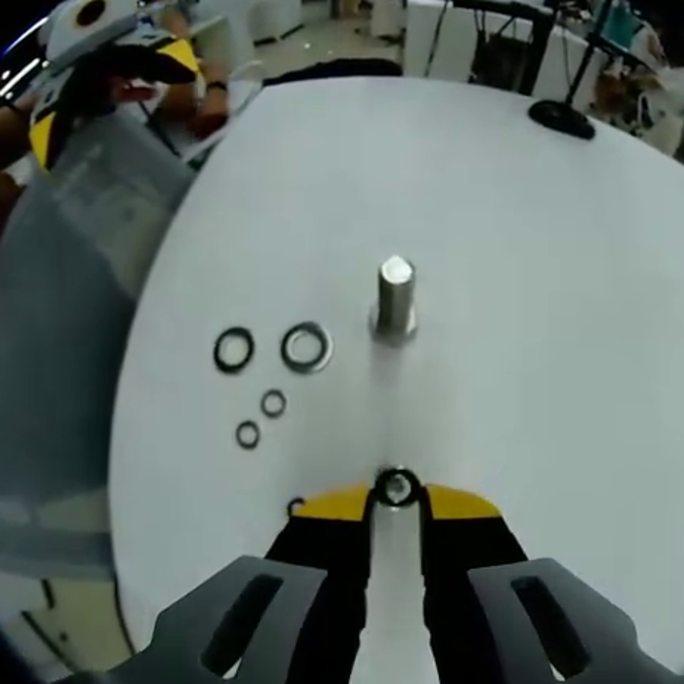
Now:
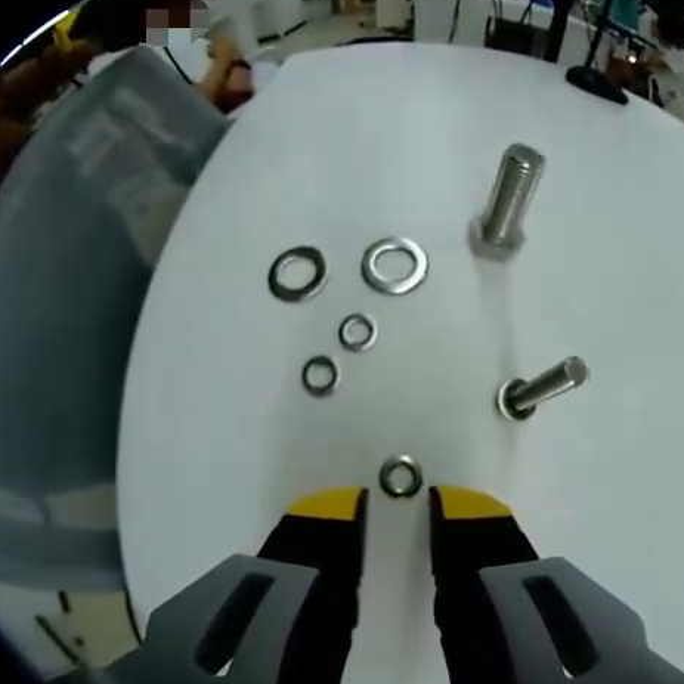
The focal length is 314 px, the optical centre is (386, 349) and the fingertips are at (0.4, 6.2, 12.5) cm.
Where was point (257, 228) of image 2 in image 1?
[217, 296]
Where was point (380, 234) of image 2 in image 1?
[300, 317]
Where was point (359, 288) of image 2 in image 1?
[279, 367]
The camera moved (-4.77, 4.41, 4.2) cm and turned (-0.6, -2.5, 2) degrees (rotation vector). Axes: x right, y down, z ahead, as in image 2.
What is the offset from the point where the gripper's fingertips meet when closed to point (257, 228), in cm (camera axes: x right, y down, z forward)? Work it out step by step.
In image 1: (217, 296)
Lens distortion: too large to triangulate
Depth ≈ 18.1 cm
Right of the camera ≈ -8.4 cm
Down from the camera ≈ -7.9 cm
Offset = (right, down, depth) − fingertips = (-8.4, -7.9, 18.1) − (0.4, 6.2, 12.5) = (-8.8, -14.1, 5.6) cm
Is that point where the fingertips would close? no
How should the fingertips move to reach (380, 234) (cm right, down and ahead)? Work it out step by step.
In image 1: (300, 317)
Lens distortion: small
With the camera's turn undone = (300, 317) rotated by (0.6, 2.5, -2) degrees = (313, 317)
Parallax in y = 317 − 234 = 83 px
Pixels from centre = 317 − 349 = -32 px
Depth = (focal length × move down − pixels from centre × move ahead) ÷ parallax = (314 × 4.41 − (-32) × 4.2) ÷ 83 = (1384.74 − (-134.4)) ÷ 83 = 1519.14 ÷ 83 = 18.3 cm
Right of the camera ≈ -0.4 cm
Down from the camera ≈ -7.0 cm
Offset = (right, down, depth) − fingertips = (-0.4, -7.0, 18.3) − (0.4, 6.2, 12.5) = (-0.8, -13.2, 5.8) cm
Is that point where the fingertips would close? no
